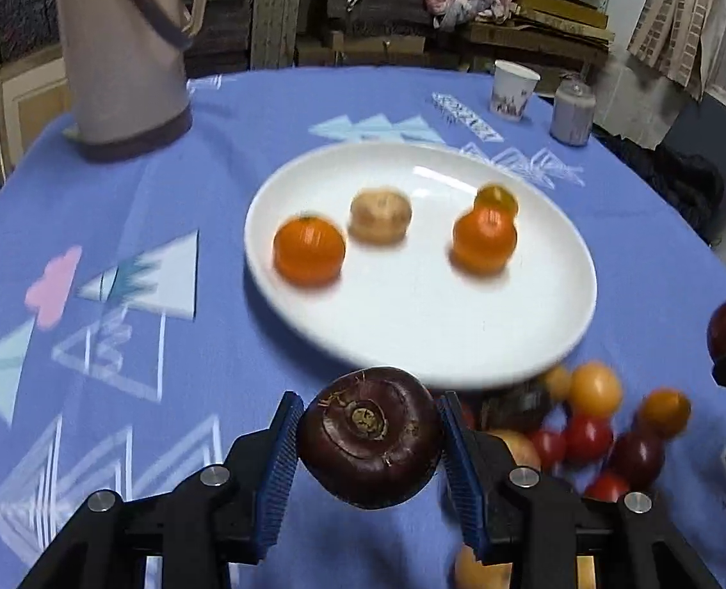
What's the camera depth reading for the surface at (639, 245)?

13.8 in

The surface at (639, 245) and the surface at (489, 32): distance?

48.0 in

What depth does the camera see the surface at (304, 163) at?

12.4 in

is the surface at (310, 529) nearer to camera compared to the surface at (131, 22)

yes

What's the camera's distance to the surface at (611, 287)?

11.7 in

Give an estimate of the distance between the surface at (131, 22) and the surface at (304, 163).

10.1 in

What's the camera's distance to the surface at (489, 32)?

45.4 in

